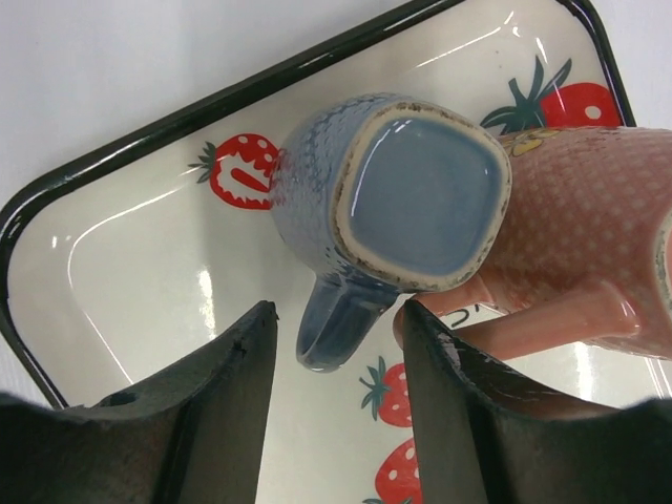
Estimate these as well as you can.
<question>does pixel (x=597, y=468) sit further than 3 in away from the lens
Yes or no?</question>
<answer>No.</answer>
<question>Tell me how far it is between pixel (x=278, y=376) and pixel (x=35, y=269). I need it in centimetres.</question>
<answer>roughly 10.3 cm</answer>
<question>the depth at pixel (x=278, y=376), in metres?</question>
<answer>The depth is 0.197 m.</answer>
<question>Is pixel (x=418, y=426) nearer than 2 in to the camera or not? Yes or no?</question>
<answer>No.</answer>
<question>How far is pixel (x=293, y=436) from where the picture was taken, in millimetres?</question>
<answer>About 203 mm.</answer>
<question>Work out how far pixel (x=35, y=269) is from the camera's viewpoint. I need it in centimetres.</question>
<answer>Maybe 16.8 cm.</answer>
